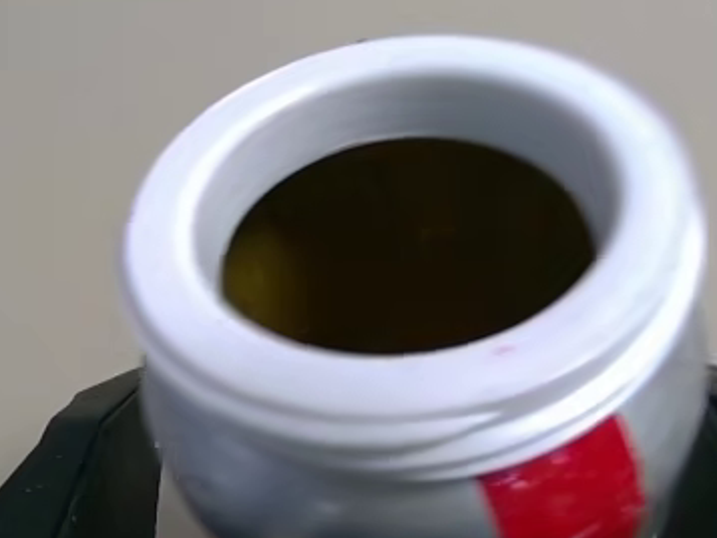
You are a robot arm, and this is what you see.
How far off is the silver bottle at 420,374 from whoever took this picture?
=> 68 mm
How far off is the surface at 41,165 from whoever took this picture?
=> 258 mm
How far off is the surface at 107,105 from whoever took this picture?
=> 273 mm
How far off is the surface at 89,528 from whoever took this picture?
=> 84 mm
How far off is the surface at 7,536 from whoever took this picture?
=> 76 mm
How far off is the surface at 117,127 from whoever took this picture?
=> 264 mm
